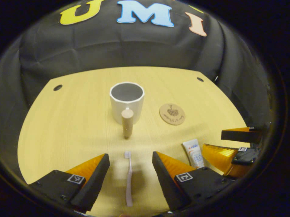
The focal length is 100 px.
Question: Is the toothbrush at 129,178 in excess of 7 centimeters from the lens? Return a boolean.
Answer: true

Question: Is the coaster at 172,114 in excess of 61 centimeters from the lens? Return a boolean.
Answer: false

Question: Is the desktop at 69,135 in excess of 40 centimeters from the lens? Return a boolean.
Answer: false

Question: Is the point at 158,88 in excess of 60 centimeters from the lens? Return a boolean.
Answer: false

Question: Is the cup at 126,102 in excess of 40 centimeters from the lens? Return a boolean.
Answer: false

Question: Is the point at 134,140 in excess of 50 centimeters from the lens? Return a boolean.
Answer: false

